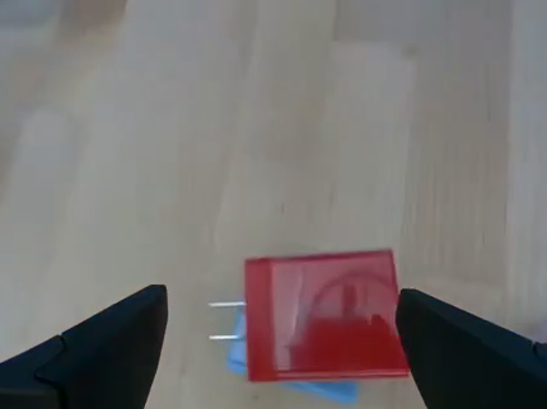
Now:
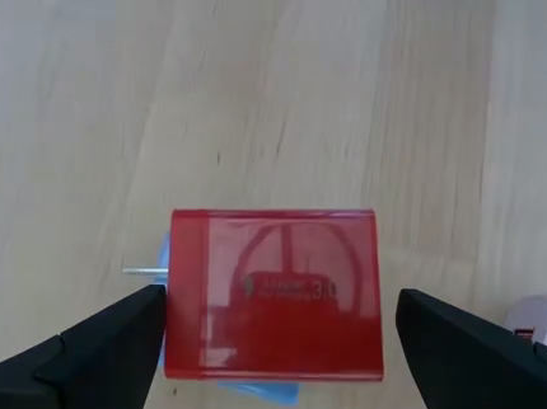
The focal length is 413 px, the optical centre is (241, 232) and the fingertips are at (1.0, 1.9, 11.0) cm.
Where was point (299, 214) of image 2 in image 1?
[336, 255]
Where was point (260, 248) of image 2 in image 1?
[310, 282]
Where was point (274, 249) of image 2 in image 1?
[320, 283]
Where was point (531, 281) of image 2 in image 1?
out of view
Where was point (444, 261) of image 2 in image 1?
[477, 286]
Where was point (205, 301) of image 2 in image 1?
[272, 323]
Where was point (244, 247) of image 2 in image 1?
[299, 282]
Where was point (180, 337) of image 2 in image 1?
[256, 350]
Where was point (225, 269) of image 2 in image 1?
[286, 300]
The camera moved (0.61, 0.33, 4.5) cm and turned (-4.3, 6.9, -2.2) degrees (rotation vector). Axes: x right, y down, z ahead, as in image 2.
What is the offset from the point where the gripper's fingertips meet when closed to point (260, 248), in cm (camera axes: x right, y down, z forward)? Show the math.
Same point in image 1: (310, 282)
Lens distortion: small
Corrected for the turn = (310, 282) rotated by (4.3, -6.9, 2.2) degrees = (258, 252)
Disparity in y = 252 - 248 = 4 px, too small to triangulate
Depth ~ 10.8 cm
Right of the camera = (x - centre x) * depth / focal length = (260 - 241) * 10.8 / 413 = 0.5 cm
Down from the camera = (y - centre y) * depth / focal length = (248 - 232) * 10.8 / 413 = 0.4 cm
From the fingertips = (right, down, depth) - fingertips = (0.5, 0.4, 10.8) - (1.0, 1.9, 11.0) = (-0.5, -1.5, -0.2) cm
Between the fingers? maybe
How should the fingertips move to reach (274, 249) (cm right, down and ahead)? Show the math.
Same point in image 1: (320, 283)
Lens distortion: small
Corrected for the turn = (320, 283) rotated by (4.3, -6.9, 2.2) degrees = (268, 253)
Disparity in x = 268 - 274 = -6 px, too small to triangulate
Depth ~ 10.7 cm
Right of the camera = (x - centre x) * depth / focal length = (274 - 241) * 10.7 / 413 = 0.9 cm
Down from the camera = (y - centre y) * depth / focal length = (249 - 232) * 10.7 / 413 = 0.4 cm
From the fingertips = (right, down, depth) - fingertips = (0.9, 0.4, 10.7) - (1.0, 1.9, 11.0) = (-0.1, -1.5, -0.3) cm
Between the fingers? maybe
